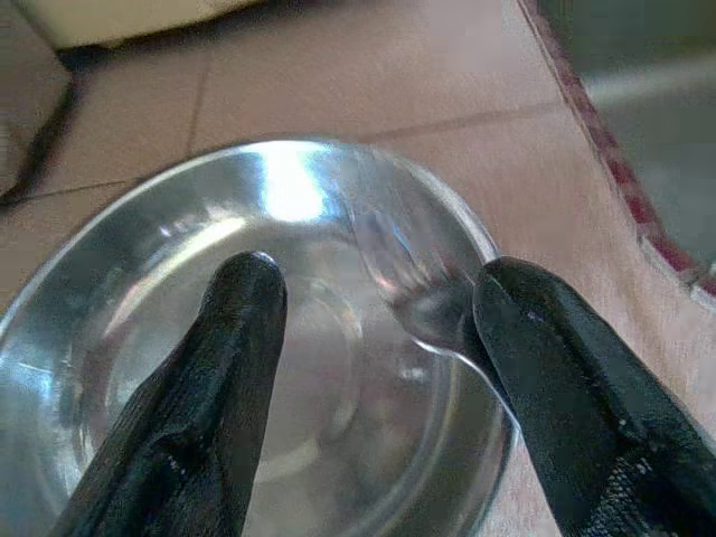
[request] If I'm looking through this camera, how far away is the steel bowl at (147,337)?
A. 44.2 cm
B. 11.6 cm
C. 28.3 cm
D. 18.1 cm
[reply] D. 18.1 cm
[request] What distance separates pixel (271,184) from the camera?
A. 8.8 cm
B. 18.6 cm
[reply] B. 18.6 cm
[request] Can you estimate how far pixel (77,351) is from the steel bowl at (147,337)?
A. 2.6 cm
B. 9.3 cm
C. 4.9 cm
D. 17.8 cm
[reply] A. 2.6 cm
